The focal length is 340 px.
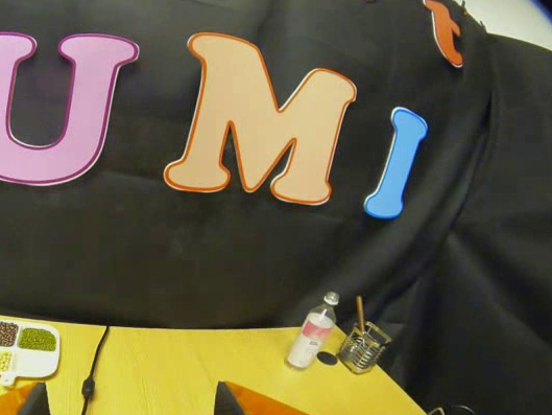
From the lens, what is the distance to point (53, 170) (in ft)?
1.405

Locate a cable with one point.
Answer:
(89, 382)

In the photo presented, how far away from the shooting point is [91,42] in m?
0.399

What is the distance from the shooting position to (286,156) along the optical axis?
0.609m

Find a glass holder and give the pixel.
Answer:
(362,346)

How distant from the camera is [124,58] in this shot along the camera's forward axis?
432 mm

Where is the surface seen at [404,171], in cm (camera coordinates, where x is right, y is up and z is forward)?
(33.4, 10.3, 79.7)

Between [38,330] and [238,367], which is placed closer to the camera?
[38,330]

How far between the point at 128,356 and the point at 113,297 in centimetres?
13.4

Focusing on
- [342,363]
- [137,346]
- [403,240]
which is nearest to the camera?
[137,346]

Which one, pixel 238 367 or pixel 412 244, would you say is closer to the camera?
pixel 238 367

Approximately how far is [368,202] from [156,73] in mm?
534

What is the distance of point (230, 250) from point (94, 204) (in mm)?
270

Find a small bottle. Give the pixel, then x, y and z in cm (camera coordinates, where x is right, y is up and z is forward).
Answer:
(312, 331), at (8.6, -25.9, 60.5)

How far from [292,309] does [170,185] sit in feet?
1.491

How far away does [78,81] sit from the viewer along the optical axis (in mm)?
408

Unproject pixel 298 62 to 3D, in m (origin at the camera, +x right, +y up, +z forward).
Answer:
(0.070, 0.302, 0.581)

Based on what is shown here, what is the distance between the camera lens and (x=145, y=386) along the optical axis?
43.7cm

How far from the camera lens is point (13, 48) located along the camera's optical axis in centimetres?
34.5

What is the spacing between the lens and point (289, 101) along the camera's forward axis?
581mm
